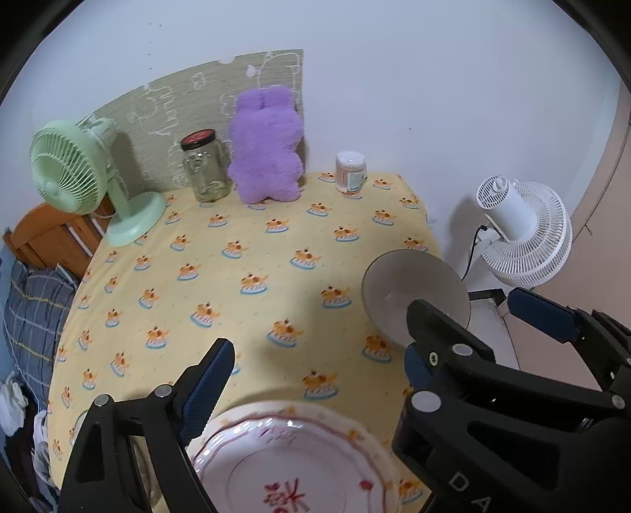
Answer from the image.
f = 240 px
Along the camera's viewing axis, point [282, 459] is eighteen centimetres out.
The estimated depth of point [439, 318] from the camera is nine centimetres.
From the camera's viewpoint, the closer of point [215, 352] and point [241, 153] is point [215, 352].
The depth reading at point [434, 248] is thirty-seven centimetres.
